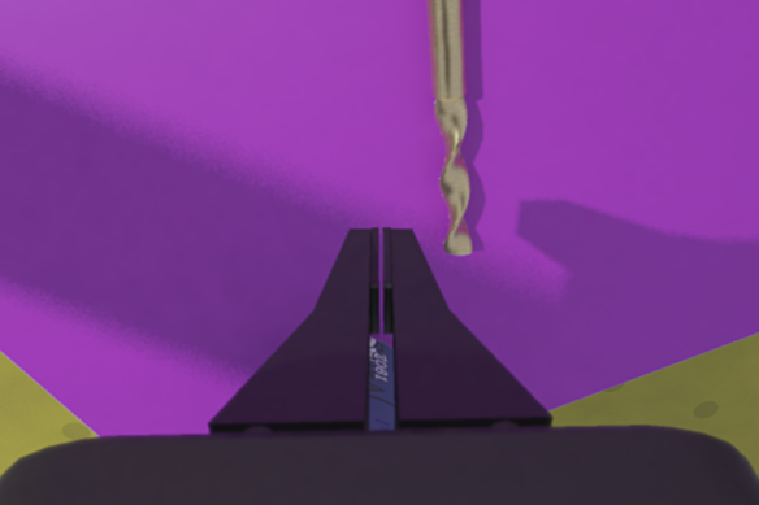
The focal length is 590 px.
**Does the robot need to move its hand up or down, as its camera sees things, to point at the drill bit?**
up

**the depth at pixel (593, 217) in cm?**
24.1

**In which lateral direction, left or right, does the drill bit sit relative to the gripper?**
right

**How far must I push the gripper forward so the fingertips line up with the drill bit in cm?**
5.9

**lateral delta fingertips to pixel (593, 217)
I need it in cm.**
right 8.7

